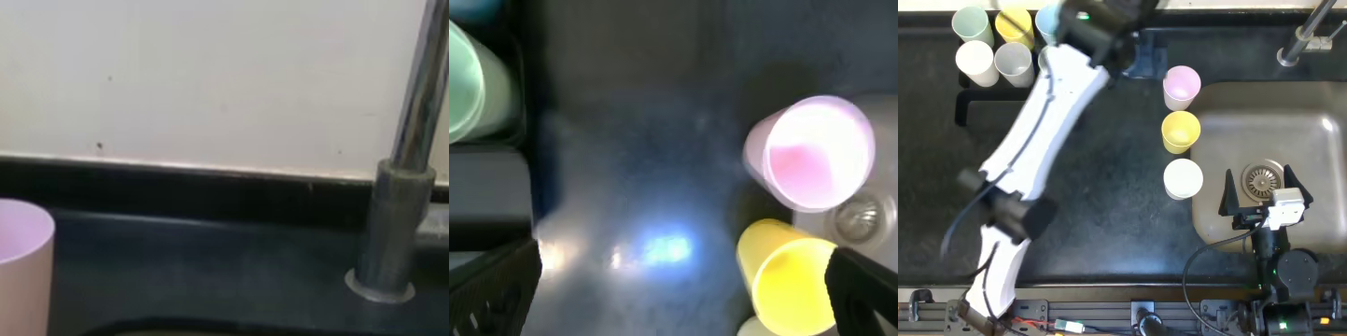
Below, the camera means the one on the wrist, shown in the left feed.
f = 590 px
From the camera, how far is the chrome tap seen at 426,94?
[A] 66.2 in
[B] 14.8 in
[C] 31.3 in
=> B
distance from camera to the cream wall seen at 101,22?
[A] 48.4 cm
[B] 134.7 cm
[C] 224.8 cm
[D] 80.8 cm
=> A
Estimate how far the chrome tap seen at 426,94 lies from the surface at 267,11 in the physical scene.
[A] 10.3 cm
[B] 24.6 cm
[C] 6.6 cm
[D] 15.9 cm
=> D
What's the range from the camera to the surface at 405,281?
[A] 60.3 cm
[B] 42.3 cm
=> B
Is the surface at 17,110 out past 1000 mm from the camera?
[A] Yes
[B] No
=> B
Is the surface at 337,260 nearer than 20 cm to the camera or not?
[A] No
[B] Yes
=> A
